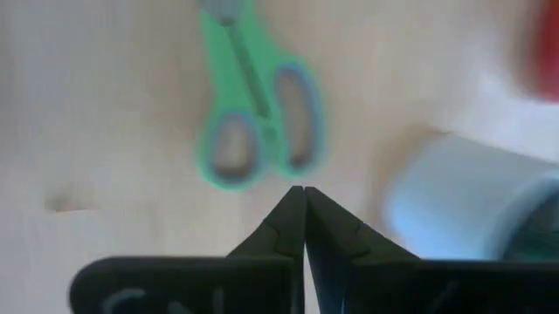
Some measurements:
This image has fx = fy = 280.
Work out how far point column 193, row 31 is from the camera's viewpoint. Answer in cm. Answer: 12.3 centimeters
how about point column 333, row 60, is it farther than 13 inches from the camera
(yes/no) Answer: no
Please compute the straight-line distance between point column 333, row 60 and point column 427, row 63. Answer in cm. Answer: 6.8 centimeters
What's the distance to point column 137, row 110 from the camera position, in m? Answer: 0.122 meters
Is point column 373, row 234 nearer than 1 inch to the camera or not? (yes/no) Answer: no
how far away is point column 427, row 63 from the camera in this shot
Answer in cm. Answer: 17.4 centimeters
